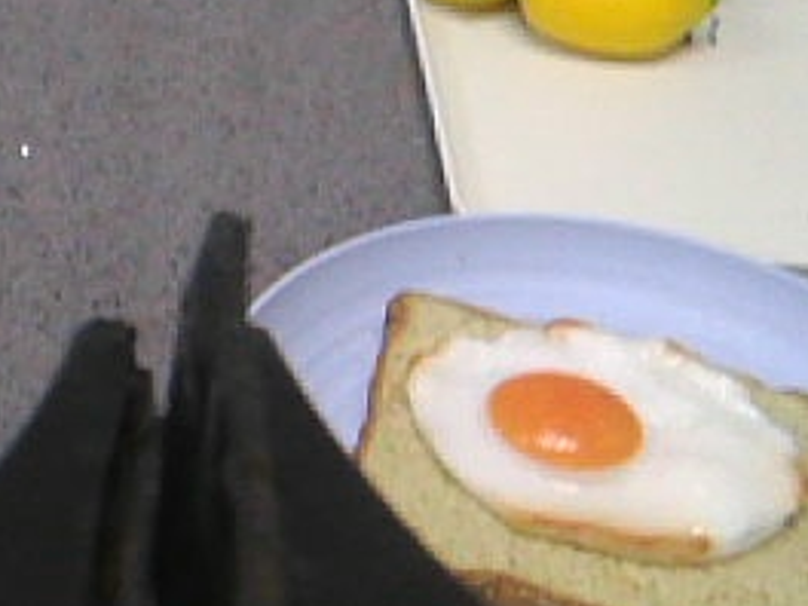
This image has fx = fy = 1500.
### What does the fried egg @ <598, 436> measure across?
10.2cm

